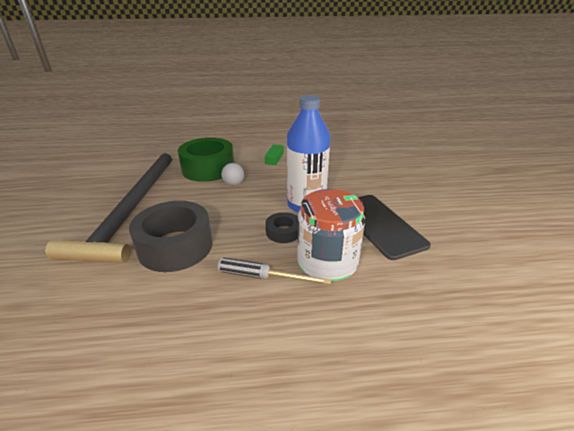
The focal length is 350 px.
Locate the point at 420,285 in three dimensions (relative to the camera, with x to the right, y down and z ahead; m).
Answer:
(0.175, 0.093, 0.465)

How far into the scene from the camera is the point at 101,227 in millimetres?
531

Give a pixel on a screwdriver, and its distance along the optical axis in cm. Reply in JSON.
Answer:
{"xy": [260, 270], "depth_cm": 46.6}

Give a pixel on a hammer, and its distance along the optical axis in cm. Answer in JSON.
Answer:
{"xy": [110, 225], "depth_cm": 54.1}

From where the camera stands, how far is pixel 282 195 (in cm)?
65.4

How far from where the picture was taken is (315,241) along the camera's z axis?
0.44 m

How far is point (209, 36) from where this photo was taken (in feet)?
7.47

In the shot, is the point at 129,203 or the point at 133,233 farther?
the point at 129,203

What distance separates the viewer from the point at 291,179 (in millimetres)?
582

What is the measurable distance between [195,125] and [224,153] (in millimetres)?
318

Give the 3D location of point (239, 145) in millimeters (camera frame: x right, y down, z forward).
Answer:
(-115, -169, 845)

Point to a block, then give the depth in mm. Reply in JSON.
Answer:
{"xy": [273, 154], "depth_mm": 750}

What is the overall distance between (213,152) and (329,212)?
41.4cm

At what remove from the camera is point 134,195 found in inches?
24.12

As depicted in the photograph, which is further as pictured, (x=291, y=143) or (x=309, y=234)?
(x=291, y=143)

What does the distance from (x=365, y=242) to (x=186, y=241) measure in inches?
10.38

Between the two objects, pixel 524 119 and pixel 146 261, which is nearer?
pixel 146 261

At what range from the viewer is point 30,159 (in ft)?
2.57

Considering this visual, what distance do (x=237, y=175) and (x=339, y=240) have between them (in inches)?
11.77

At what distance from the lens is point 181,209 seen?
539mm
